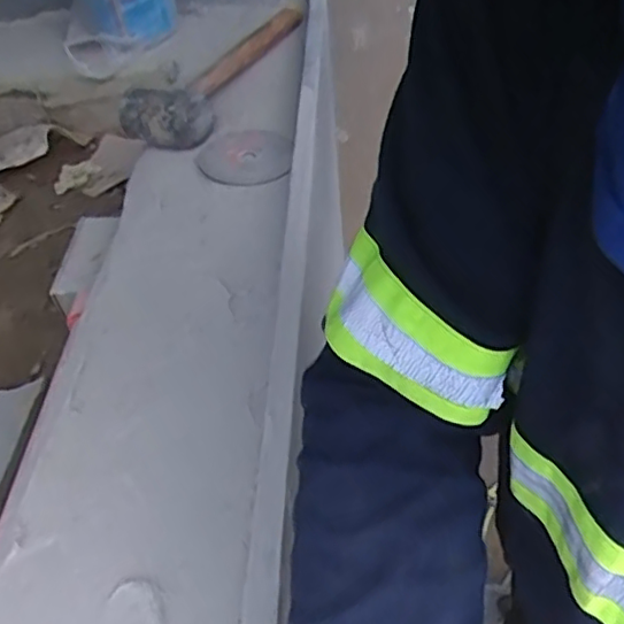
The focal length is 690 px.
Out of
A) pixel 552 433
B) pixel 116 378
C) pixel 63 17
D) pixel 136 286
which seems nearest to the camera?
pixel 552 433

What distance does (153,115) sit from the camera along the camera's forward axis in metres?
0.739

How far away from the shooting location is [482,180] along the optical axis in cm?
25.6

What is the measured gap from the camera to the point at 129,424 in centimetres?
49.9

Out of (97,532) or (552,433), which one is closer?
(552,433)

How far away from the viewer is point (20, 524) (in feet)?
1.483

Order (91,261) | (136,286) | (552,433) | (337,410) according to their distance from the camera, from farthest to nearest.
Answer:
(91,261), (136,286), (337,410), (552,433)

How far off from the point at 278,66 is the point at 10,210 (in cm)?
41.5

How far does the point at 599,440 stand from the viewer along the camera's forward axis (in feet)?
0.822

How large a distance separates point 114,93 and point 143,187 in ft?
1.227

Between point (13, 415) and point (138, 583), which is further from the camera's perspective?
point (13, 415)

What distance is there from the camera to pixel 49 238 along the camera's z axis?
2.927 feet

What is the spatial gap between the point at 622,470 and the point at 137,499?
1.022 ft

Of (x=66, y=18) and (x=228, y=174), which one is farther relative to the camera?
(x=66, y=18)

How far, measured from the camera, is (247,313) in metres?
0.570

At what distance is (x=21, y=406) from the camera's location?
0.660 metres

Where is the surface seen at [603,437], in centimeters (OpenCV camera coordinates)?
(10.5, 4.5, 24.9)

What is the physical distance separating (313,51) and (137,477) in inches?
23.20

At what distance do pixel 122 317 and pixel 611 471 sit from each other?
429 millimetres

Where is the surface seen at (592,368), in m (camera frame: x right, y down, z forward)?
(0.098, 0.020, 0.241)

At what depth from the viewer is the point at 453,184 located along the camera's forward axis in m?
0.268

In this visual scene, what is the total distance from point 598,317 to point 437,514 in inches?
4.50

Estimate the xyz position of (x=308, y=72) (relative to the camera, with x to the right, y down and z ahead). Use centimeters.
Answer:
(-0.4, -27.7, 79.7)
